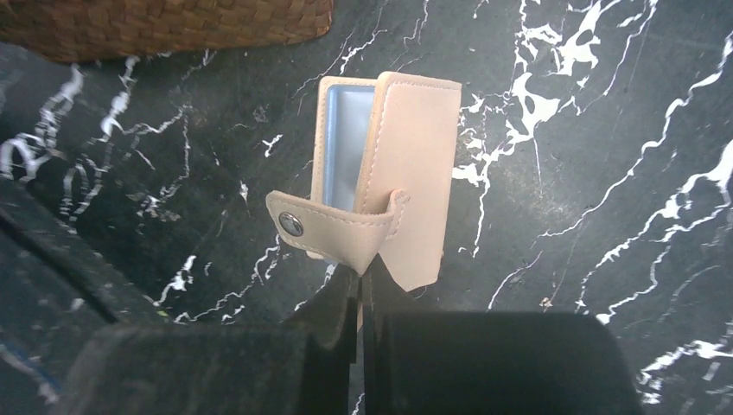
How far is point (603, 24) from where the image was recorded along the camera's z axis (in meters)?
0.193

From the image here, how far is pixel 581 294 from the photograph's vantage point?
0.209 meters

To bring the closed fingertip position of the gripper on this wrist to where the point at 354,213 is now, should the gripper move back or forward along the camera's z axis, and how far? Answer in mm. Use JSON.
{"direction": "back", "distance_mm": 38}

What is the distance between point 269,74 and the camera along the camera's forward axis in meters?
0.218

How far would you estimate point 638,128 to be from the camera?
196mm

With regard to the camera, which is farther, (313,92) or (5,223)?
(5,223)

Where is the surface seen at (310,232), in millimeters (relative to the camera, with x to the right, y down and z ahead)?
(-18, 7, 121)

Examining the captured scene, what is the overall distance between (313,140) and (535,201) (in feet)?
0.427

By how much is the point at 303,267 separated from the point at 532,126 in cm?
15.3

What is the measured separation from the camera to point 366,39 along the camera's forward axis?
20.9cm

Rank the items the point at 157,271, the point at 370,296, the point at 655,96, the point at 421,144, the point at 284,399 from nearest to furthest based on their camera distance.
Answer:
the point at 284,399
the point at 370,296
the point at 421,144
the point at 655,96
the point at 157,271

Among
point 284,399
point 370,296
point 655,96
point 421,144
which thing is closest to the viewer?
point 284,399

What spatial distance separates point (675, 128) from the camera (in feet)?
0.637

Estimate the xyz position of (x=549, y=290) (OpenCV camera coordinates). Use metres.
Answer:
(0.103, 0.045, 0.211)

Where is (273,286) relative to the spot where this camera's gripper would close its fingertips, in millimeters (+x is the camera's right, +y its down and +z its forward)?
(-50, 29, 82)

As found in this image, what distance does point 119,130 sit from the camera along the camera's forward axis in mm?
233

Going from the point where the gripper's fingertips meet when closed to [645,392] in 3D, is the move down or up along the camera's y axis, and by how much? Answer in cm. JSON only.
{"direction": "down", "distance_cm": 8.5}

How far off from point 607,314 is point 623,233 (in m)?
0.046

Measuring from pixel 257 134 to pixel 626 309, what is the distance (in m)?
0.233

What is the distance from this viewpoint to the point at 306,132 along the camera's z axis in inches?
8.60

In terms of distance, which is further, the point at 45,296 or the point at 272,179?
the point at 45,296

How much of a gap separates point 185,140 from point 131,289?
10.6 centimetres

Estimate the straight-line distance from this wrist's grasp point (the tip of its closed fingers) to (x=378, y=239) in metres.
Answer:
0.037

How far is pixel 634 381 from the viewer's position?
210mm

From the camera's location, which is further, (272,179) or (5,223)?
(5,223)

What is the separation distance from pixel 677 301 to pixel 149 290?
0.313m

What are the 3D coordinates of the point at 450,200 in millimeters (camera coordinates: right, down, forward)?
(47, -6, 212)
